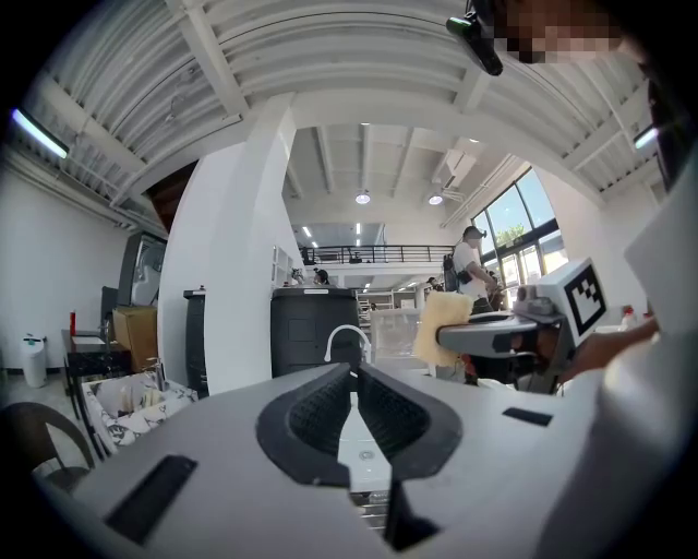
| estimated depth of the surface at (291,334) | 85 cm |
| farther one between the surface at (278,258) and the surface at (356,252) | the surface at (356,252) |
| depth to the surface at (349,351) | 90 cm |
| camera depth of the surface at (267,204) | 79 cm |
